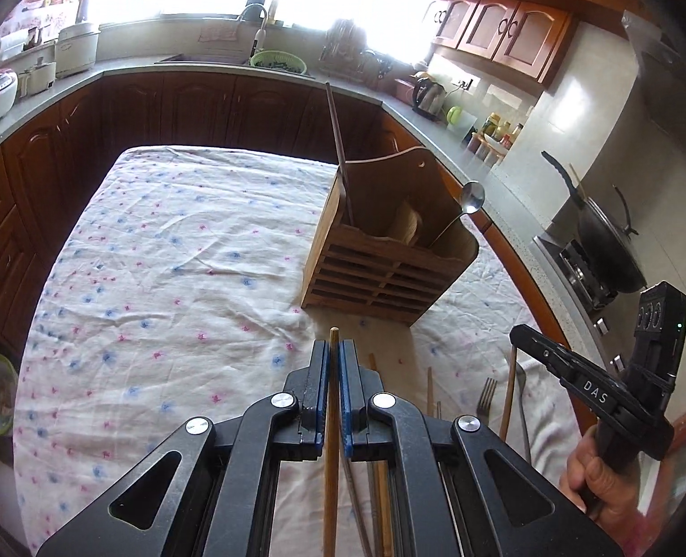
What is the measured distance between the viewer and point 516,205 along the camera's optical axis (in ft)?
2.54

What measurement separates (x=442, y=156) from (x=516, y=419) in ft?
2.64

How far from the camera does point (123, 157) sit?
0.35 metres

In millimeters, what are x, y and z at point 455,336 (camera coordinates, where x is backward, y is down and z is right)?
(-353, 80, 155)

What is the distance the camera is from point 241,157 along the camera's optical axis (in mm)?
449

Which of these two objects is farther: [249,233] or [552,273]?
[552,273]

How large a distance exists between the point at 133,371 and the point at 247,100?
1265 millimetres

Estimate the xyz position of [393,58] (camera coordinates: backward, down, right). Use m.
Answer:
(-1.259, -1.317, 0.321)

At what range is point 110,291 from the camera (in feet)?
0.70

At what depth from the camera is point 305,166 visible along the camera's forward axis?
0.50m

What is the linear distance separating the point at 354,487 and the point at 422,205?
279 mm

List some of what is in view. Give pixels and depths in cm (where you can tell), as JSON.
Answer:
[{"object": "wooden holder", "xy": [384, 257], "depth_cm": 24.7}, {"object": "wooden chopstick", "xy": [331, 432]}]

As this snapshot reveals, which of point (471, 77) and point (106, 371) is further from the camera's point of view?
point (471, 77)

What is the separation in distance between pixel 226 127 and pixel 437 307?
49.72 inches

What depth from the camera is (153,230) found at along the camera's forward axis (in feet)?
0.93

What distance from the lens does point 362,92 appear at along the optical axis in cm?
117.9

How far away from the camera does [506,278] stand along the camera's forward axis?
515 mm

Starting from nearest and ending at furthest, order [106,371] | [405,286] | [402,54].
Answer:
[106,371], [405,286], [402,54]
